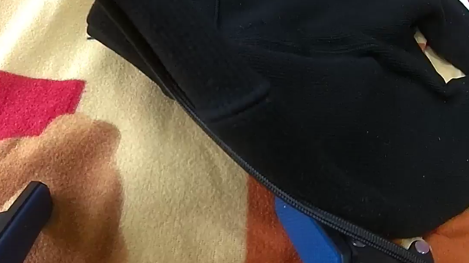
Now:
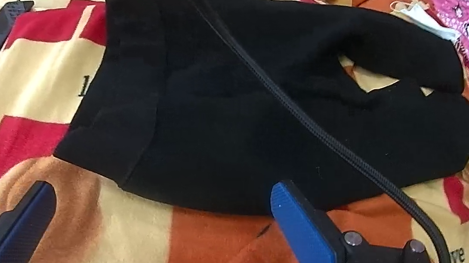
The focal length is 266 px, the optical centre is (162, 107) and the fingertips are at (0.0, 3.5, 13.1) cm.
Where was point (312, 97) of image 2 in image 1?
[398, 75]
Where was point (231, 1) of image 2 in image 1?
out of view
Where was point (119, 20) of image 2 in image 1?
out of view
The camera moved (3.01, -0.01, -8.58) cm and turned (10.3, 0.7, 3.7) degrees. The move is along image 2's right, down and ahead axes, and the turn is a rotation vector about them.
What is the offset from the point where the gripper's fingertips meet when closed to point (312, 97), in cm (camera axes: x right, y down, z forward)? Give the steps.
Same point in image 1: (398, 75)
Lens distortion: too large to triangulate
Depth ≈ 22.7 cm
Right of the camera ≈ 14.4 cm
Down from the camera ≈ -1.0 cm
From the fingertips = (right, down, depth) - fingertips = (14.4, -1.0, 22.7) - (0.0, 3.5, 13.1) = (14.4, -4.5, 9.6) cm
Between the fingers? no
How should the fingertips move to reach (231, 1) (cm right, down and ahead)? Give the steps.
Same point in image 1: out of view, so can't triangulate
Depth ≈ 27.5 cm
Right of the camera ≈ 7.8 cm
Down from the camera ≈ -12.0 cm
From the fingertips = (right, down, depth) - fingertips = (7.8, -12.0, 27.5) - (0.0, 3.5, 13.1) = (7.8, -15.5, 14.4) cm
Between the fingers? no
